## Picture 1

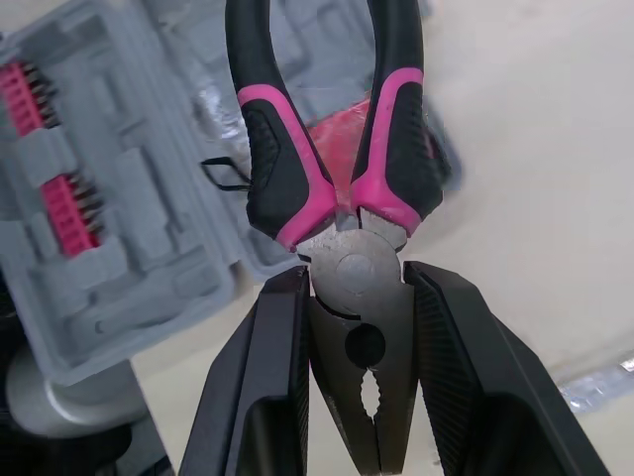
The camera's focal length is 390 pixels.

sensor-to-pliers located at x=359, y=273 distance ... 3.3 inches
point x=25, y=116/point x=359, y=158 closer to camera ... point x=359, y=158
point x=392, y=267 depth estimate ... 3.3 inches
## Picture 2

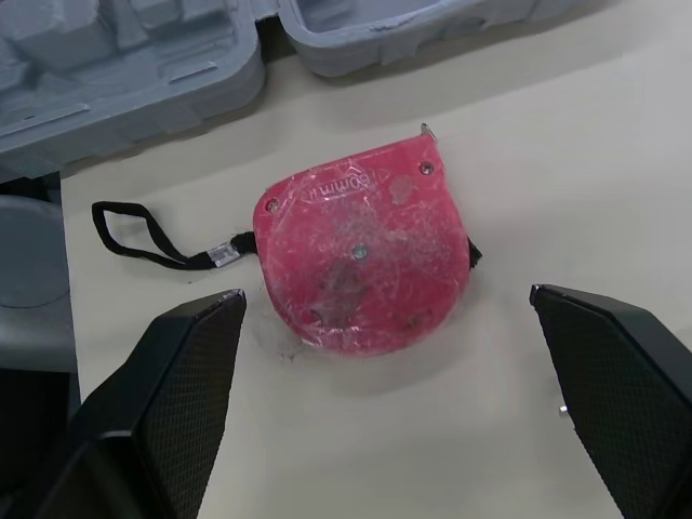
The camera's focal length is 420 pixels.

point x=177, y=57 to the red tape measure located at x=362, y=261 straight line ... 3.9 inches
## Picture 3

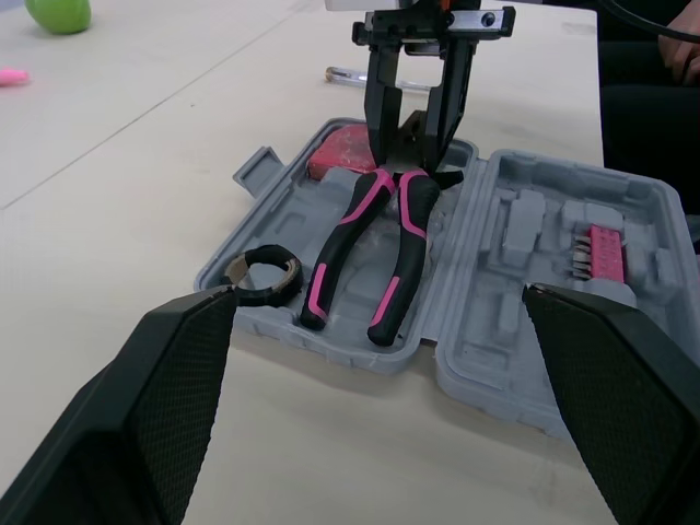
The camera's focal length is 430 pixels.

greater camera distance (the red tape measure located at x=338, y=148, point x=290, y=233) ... the red tape measure located at x=338, y=148
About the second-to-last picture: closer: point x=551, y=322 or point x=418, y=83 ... point x=551, y=322
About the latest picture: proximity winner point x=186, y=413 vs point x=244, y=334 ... point x=186, y=413
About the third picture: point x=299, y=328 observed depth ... 7.8 inches
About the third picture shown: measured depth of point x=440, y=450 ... 7.1 inches
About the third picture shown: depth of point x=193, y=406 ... 3.0 inches
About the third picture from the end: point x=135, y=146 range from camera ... 8.7 inches
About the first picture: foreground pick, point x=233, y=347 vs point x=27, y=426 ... point x=233, y=347
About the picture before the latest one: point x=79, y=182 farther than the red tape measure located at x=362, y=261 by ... 1.3 inches
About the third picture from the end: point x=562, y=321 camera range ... 7.8 inches
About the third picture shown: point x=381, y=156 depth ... 10.2 inches
